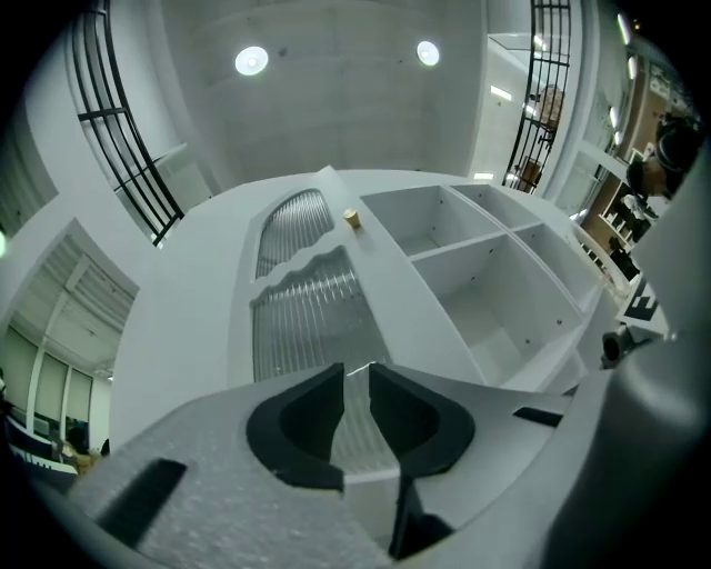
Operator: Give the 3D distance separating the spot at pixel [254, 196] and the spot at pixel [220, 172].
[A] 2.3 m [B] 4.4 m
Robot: A
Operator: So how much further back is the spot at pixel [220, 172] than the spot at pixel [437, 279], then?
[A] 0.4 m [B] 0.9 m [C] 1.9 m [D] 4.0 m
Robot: C
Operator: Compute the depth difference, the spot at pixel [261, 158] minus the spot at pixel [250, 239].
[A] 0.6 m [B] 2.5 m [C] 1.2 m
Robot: B
